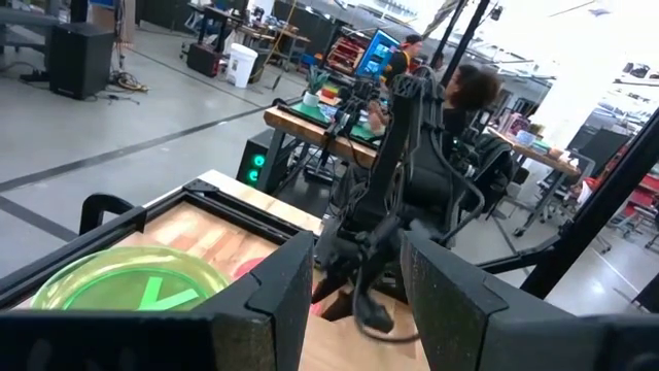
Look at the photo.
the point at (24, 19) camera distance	2.53 metres
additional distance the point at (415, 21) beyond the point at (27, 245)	2.91 metres
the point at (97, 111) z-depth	2.79 metres
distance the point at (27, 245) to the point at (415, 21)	4.53 metres
